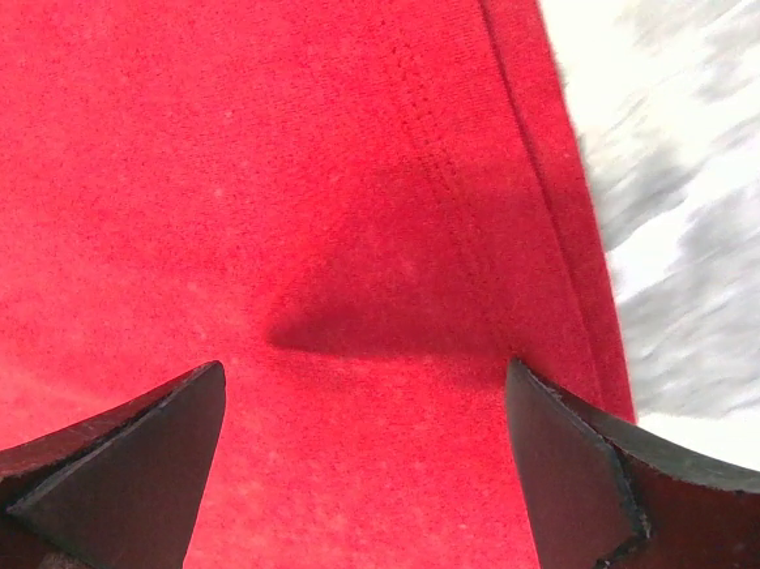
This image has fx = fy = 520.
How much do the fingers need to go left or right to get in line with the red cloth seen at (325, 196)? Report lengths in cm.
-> Left by 1.0 centimeters.
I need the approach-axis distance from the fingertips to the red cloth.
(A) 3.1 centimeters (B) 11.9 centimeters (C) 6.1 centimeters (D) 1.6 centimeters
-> (A) 3.1 centimeters
